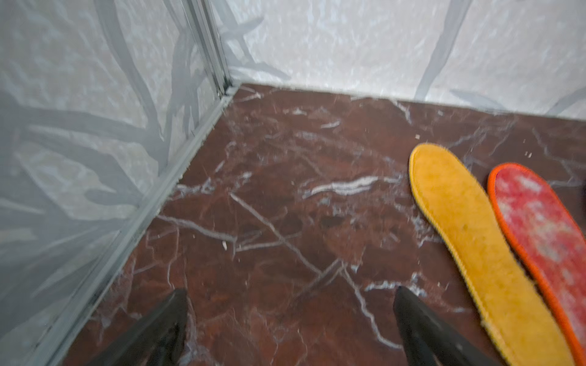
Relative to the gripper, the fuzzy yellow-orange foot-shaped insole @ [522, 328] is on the right.
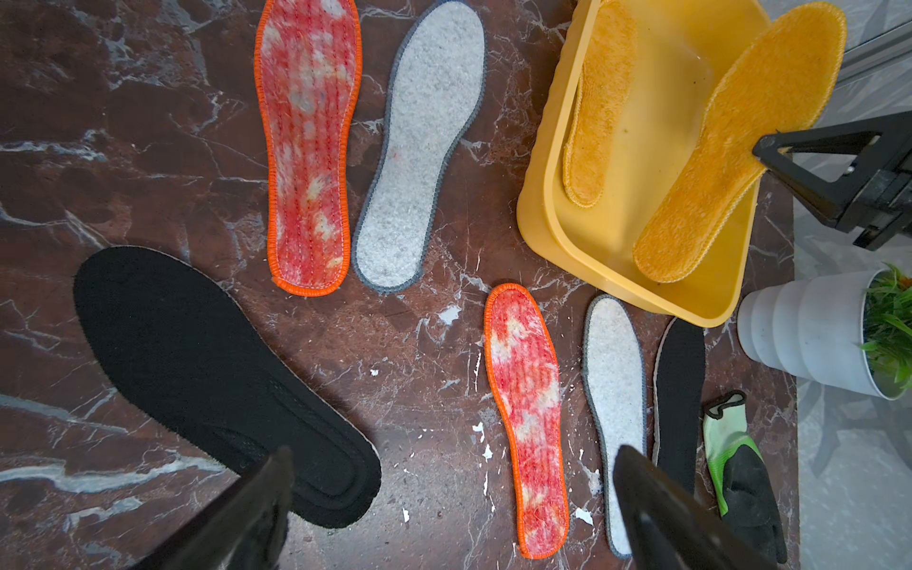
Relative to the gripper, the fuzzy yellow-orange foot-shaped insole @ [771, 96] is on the right.
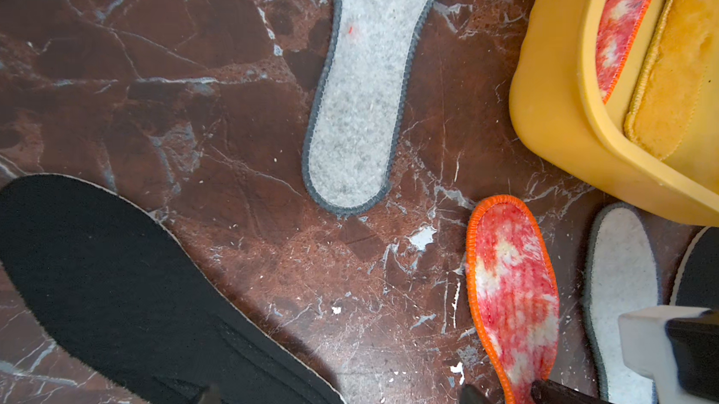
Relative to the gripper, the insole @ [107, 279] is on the left.
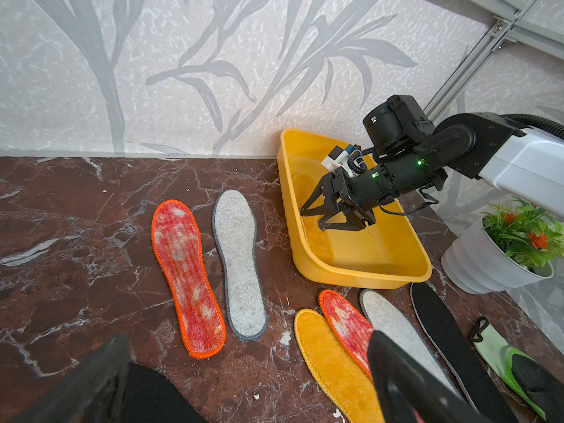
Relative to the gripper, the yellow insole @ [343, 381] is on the right.
